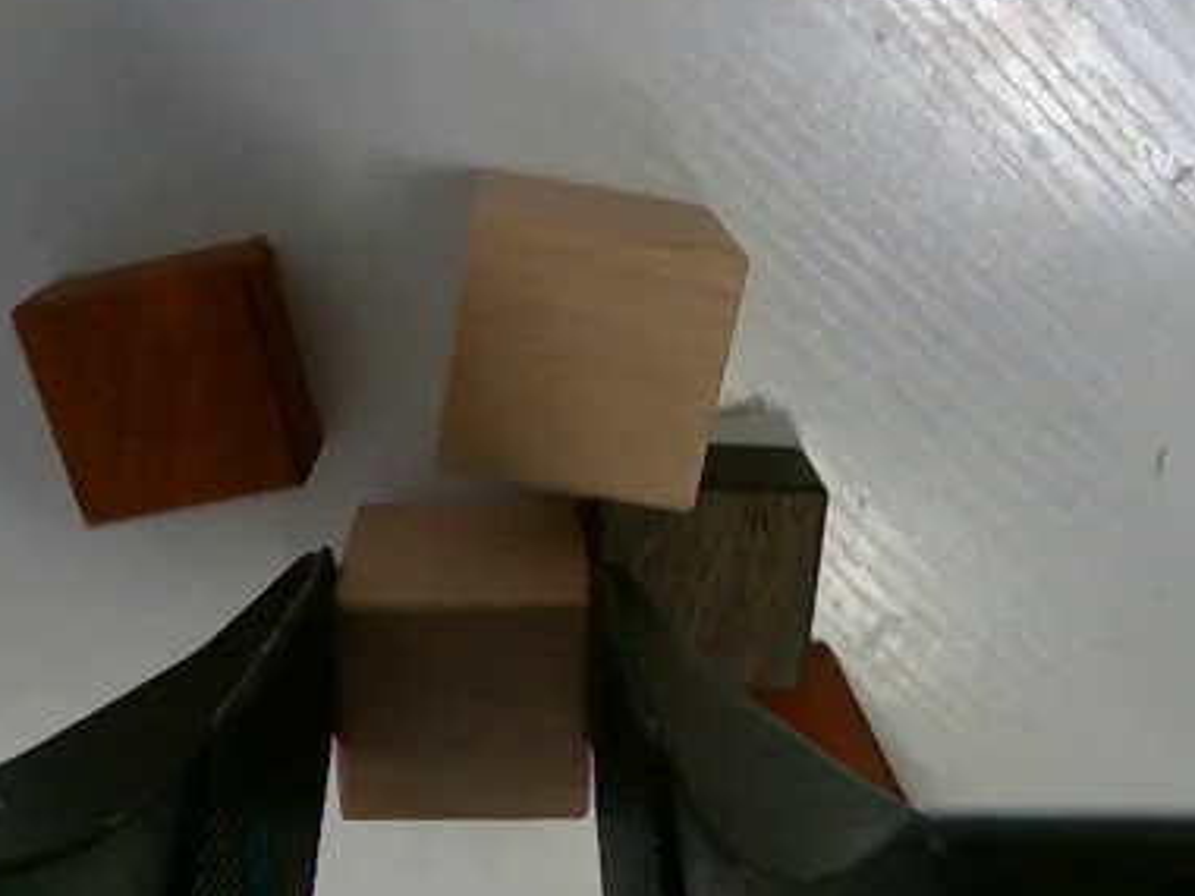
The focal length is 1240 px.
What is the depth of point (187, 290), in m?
0.145
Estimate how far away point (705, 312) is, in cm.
13.0
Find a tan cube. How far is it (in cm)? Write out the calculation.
Position in the image: (460, 696)
Opposite edges: (462, 501), (462, 818)
Span in pixels = 818 - 501 = 317 px
Actual span ≈ 3.9 cm
Distance = focal length × actual span / span in pixels = 1240 × 3.9 / 317 = 15.3 cm
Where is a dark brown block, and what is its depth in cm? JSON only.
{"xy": [724, 567], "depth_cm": 15.7}
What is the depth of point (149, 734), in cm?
9.1
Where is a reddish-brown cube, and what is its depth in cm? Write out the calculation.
Position in the image: (165, 378)
Opposite edges: (45, 411), (300, 355)
Span in pixels = √((300 - 45)² + (411 - 355)²) = 261 px
Actual span ≈ 3.2 cm
Distance = focal length × actual span / span in pixels = 1240 × 3.2 / 261 = 15.2 cm
